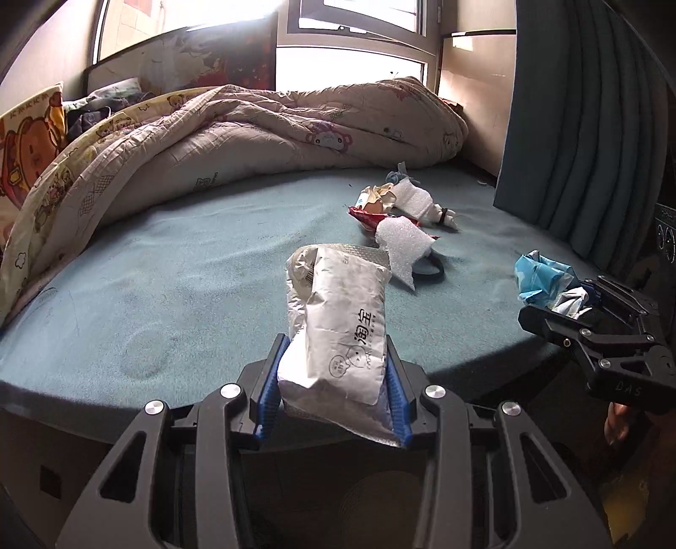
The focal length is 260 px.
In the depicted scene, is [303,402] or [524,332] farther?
[524,332]

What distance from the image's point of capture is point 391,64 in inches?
28.04

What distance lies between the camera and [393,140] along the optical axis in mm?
552

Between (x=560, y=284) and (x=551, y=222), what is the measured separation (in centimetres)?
43.2

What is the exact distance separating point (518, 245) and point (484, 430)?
1.287ft

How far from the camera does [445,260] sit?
0.29 meters

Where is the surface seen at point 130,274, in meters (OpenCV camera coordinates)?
(-0.249, -0.009, 0.246)

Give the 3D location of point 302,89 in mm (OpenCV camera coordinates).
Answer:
(-94, -552, 599)

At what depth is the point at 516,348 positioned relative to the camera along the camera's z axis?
7.62 inches

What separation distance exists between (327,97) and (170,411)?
2.357 ft

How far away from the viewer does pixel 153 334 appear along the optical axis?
0.18 meters

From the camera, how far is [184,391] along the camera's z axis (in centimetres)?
15.0

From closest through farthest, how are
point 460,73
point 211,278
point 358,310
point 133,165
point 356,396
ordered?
point 356,396, point 358,310, point 211,278, point 133,165, point 460,73

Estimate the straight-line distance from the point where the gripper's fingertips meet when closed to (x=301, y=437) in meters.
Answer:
0.09

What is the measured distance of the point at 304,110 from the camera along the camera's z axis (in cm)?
54.9

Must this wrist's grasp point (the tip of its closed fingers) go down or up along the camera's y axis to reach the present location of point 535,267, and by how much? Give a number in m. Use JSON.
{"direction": "up", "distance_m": 0.044}

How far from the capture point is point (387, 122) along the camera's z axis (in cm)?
52.6

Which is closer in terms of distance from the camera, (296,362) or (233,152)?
(296,362)

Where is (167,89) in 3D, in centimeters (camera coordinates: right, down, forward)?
(-56.4, -64.5, 55.4)

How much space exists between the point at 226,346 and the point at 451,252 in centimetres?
27.7

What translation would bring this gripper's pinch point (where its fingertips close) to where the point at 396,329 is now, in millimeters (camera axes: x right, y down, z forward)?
(50, 4, 77)

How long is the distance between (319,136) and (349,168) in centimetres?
11.4

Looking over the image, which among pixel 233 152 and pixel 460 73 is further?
pixel 460 73

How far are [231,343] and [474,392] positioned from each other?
0.674 ft

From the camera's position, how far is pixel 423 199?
366 mm

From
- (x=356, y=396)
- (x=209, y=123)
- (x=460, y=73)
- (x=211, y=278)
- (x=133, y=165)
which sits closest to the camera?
(x=356, y=396)

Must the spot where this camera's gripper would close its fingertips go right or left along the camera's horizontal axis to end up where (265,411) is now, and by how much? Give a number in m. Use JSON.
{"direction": "left", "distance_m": 0.022}
